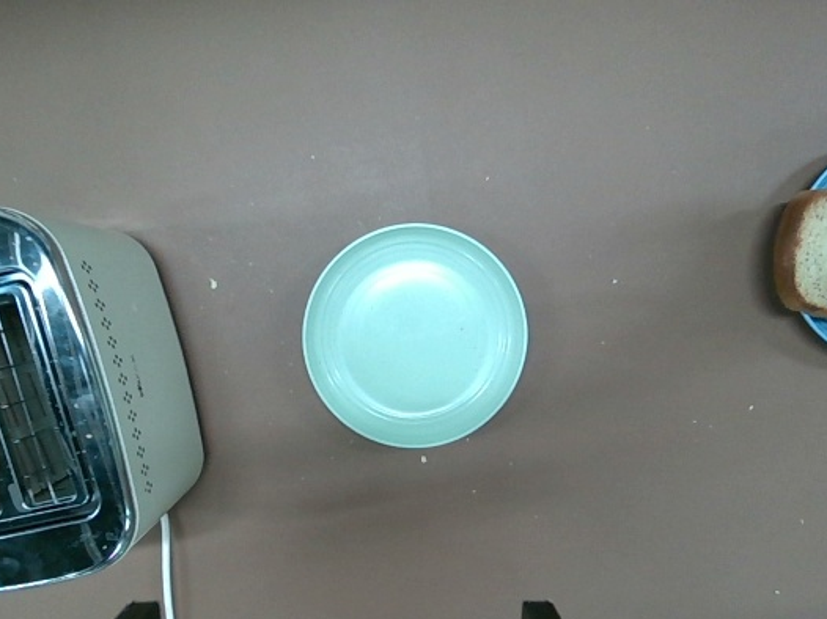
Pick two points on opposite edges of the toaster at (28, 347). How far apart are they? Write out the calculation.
Actual span ≈ 24.0 cm
Opposite edges: (0, 208), (75, 575)
Apparent span = √((75 − 0)² + (575 − 208)²) = 375 px
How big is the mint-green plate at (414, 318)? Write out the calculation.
Actual span ≈ 19.8 cm
Opposite edges: (415, 223), (415, 446)
Apparent span = 446 − 223 = 223 px
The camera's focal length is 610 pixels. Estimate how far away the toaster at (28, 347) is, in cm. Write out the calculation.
Depth = focal length × actual span ÷ apparent span = 610 × 24.0 ÷ 375 = 39.0 cm
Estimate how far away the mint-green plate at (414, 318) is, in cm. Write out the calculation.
Depth = focal length × actual span ÷ apparent span = 610 × 19.8 ÷ 223 = 54.2 cm
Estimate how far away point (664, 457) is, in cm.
57.6
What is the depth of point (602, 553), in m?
0.591
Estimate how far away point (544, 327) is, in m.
0.557
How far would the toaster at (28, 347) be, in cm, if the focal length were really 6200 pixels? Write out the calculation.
Depth = focal length × actual span ÷ apparent span = 6200 × 24.0 ÷ 375 = 396.8 cm
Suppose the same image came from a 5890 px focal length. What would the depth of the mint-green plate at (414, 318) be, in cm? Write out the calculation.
Depth = focal length × actual span ÷ apparent span = 5890 × 19.8 ÷ 223 = 523.0 cm
